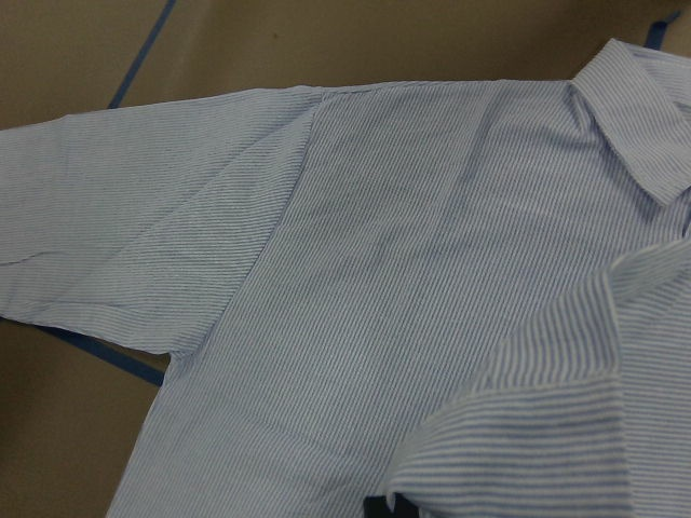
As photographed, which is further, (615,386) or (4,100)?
(4,100)

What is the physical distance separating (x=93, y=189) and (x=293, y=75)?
186 millimetres

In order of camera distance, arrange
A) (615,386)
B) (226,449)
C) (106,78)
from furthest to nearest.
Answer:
(106,78) > (226,449) > (615,386)

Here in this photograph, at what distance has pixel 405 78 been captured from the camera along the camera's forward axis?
373 millimetres

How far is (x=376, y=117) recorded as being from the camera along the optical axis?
0.366 metres

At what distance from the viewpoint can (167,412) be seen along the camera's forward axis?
1.084 feet

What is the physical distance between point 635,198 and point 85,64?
46.3cm

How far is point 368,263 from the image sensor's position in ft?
1.079

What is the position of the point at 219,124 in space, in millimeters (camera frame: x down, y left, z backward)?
(-105, 101, -395)

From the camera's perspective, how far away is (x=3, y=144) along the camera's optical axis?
44.6cm

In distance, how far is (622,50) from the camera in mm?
327

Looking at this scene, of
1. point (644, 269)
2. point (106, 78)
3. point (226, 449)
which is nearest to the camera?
point (644, 269)

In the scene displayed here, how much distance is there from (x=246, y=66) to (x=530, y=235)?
264mm

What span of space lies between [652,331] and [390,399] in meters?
0.150

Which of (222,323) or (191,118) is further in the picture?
(191,118)

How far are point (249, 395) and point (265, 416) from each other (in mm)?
17

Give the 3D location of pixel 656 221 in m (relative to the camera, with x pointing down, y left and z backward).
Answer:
(-0.021, -0.185, -0.297)

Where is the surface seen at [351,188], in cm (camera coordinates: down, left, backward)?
(-4.9, -0.3, -35.2)

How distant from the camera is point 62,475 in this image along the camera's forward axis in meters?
0.336

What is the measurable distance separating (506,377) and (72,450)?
300 millimetres

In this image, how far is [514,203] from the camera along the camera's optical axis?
0.320m

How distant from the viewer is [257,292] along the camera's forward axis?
0.340m

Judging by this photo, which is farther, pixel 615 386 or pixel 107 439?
pixel 107 439
